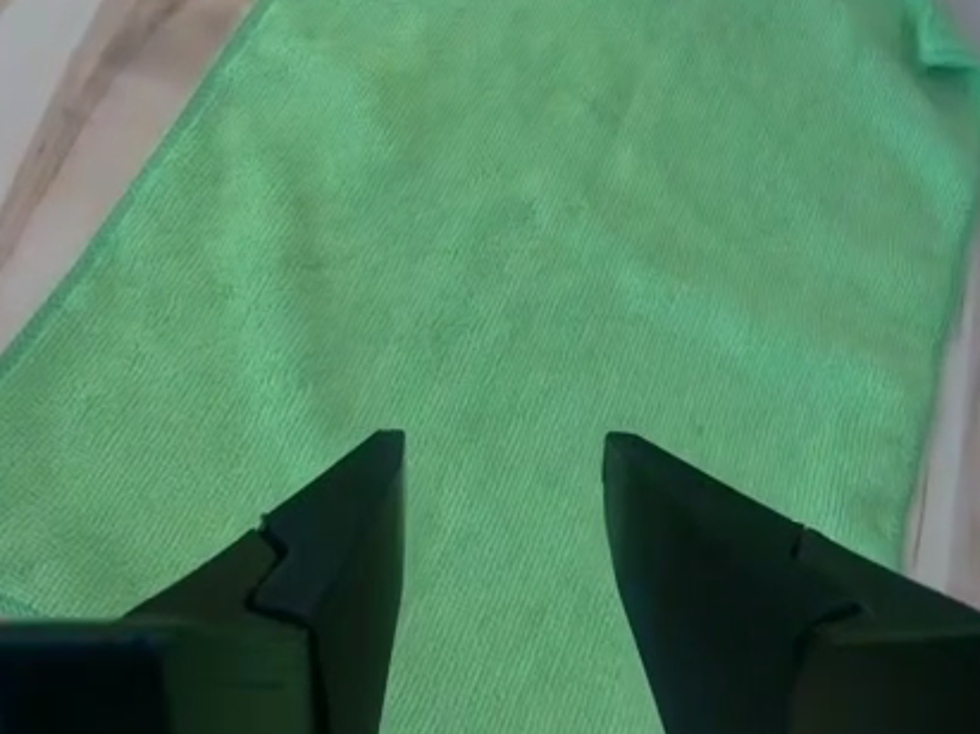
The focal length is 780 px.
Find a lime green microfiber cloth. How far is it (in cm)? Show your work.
Position in the image: (554, 198)
Edges: (140, 181), (919, 460)
Size in pixels = sqrt((919 - 140)**2 + (460 - 181)**2) = 827 px
Physical size ~ 29.7 cm
Distance = focal length * physical size / size in pixels = 780 * 29.7 / 827 = 28.0 cm
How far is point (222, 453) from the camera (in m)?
0.25
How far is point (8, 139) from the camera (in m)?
0.28
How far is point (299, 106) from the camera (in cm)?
29.8
